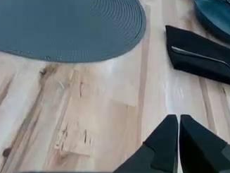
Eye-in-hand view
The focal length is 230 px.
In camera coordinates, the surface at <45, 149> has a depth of 0.242 m.
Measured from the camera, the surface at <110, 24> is 0.414 m away.
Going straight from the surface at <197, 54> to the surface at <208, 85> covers 0.068 m.
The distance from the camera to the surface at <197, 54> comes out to 0.429 m.
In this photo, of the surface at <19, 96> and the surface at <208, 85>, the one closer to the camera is the surface at <19, 96>.
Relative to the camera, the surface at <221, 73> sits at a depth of 0.413 m.
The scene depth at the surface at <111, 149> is 0.262 m.
